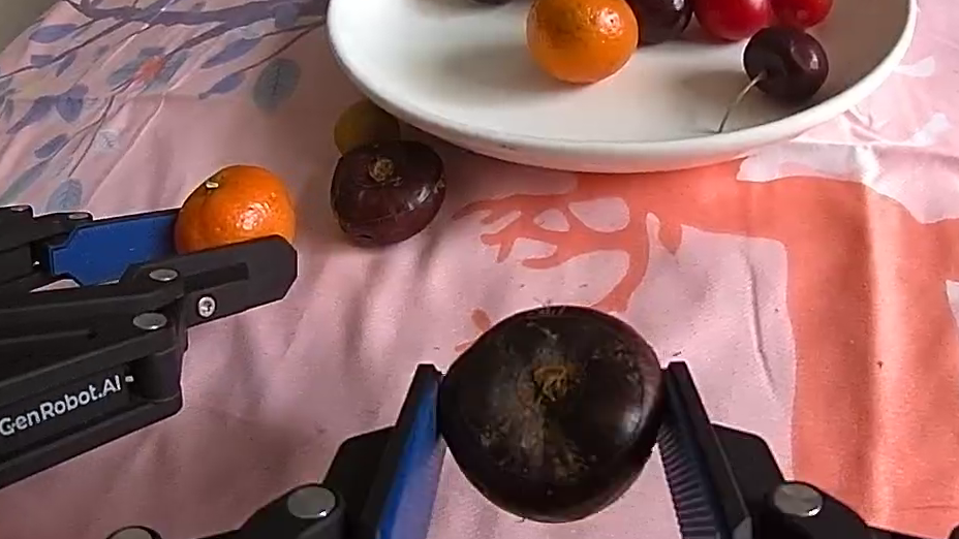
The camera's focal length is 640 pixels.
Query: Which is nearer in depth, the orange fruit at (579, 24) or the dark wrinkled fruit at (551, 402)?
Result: The dark wrinkled fruit
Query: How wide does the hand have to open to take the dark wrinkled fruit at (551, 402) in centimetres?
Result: 4.0 cm
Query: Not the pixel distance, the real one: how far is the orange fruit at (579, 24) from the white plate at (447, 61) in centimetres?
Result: 7.0 cm
